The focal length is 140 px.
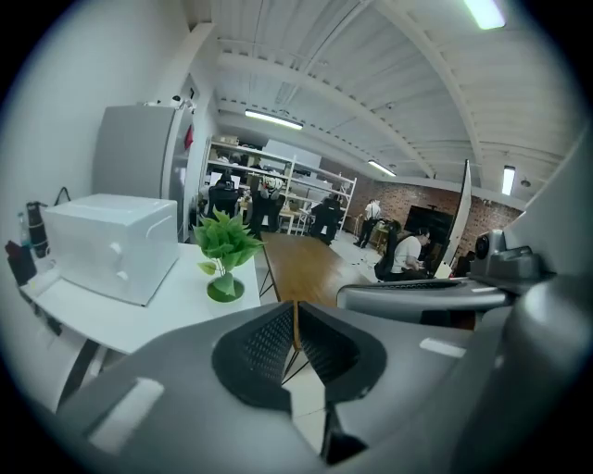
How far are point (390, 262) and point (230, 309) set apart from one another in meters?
1.858

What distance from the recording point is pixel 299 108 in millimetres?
2503

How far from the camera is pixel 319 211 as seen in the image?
2.563 metres

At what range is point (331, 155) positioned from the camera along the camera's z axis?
12.994 ft

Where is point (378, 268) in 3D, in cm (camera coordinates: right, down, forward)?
(112.4, 46.9, 174.6)

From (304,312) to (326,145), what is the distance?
4676 millimetres

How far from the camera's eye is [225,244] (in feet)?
0.937

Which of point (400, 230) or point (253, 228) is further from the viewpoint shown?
point (253, 228)

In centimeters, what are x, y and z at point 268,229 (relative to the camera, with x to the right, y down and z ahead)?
(-46.4, -9.7, 221.6)

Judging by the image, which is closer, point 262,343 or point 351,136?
point 262,343

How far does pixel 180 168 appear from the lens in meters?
0.723

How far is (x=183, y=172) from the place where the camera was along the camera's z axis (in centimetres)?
83.5

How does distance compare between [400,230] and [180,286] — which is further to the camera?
[400,230]

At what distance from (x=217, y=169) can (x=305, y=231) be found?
256.2 centimetres

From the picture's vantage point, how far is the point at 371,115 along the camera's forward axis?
1.969 m

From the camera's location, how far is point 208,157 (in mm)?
2465

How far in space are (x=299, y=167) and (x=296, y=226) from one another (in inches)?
64.43

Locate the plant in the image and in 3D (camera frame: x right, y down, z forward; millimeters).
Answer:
(222, 256), at (-170, 50, 296)
